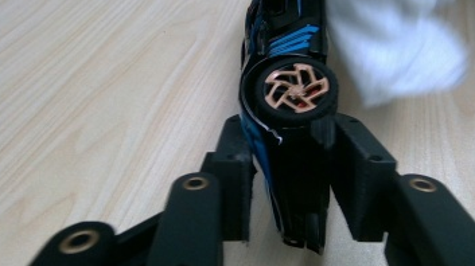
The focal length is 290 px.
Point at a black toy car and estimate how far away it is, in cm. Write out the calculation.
Location: (287, 86)
Opposite edges: (241, 104), (335, 104)
Span in the image = 335 - 241 = 94 px
Real span ~ 2.5 cm
Depth = focal length * real span / span in the image = 290 * 2.5 / 94 = 7.7 cm
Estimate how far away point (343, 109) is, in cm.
15.1
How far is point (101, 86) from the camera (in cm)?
17.1
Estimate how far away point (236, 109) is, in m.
0.155
